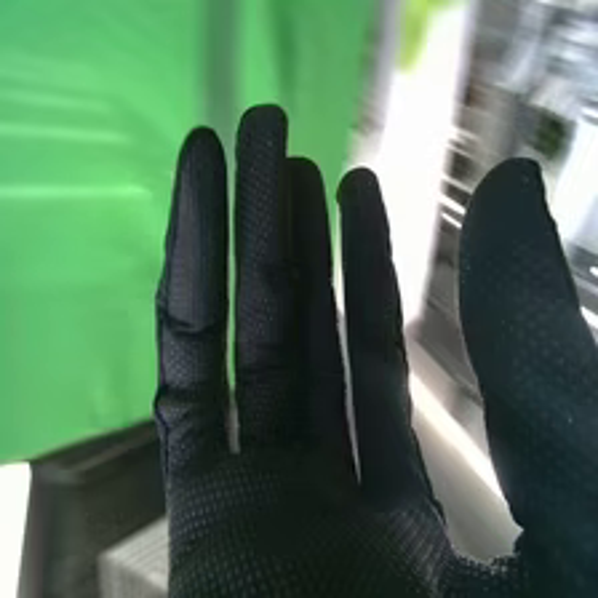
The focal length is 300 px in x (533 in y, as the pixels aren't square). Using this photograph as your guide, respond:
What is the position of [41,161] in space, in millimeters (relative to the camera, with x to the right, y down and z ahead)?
(-618, -180, 709)

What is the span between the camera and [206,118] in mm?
945

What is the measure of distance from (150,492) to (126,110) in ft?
3.581

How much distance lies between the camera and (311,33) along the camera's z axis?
1.120 metres

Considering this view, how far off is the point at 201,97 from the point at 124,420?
63.0cm

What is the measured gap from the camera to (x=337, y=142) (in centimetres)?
129.8

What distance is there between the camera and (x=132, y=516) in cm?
141.0

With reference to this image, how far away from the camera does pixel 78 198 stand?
30.17 inches

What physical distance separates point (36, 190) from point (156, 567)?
1040mm

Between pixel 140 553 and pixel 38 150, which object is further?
pixel 140 553

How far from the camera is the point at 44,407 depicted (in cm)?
81.4

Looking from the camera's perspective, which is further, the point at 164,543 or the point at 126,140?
the point at 164,543

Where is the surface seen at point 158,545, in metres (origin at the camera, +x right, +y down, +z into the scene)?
(-0.657, 0.645, 1.375)

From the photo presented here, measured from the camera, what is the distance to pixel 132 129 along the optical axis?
2.655 ft

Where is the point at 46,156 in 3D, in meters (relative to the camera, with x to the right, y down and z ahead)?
(-0.609, -0.189, 0.713)

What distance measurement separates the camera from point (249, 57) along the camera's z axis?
995 millimetres

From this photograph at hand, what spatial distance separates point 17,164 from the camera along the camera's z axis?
2.258 feet

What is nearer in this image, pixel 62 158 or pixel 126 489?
pixel 62 158

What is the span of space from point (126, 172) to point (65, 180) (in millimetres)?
137

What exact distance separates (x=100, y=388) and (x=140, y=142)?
43.0 cm

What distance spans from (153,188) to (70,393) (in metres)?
0.402
